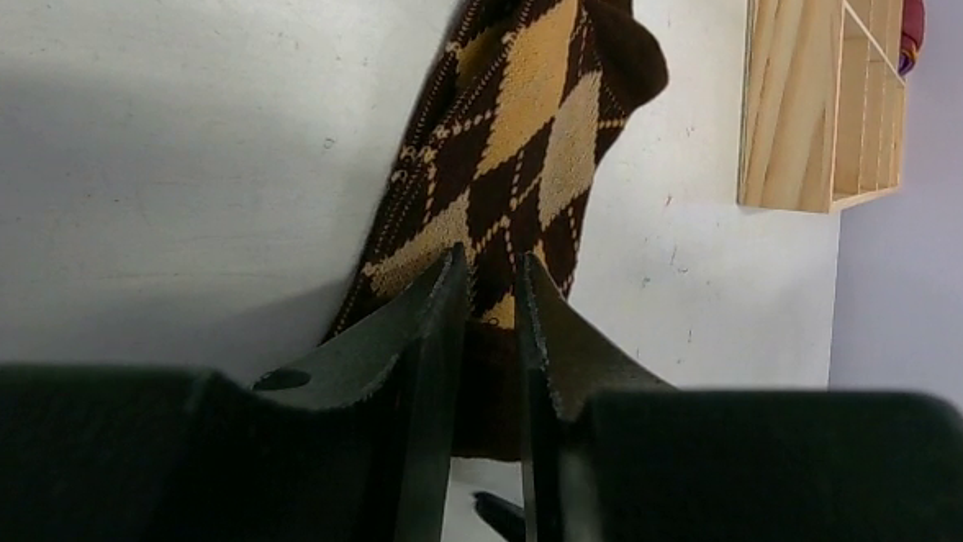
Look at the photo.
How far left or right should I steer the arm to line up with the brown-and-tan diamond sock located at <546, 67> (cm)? right: 1.4
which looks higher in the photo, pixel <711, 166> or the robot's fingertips pixel <711, 166>
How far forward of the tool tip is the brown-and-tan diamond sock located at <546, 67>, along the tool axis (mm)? 51
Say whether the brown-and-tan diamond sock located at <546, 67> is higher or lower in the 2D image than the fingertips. higher
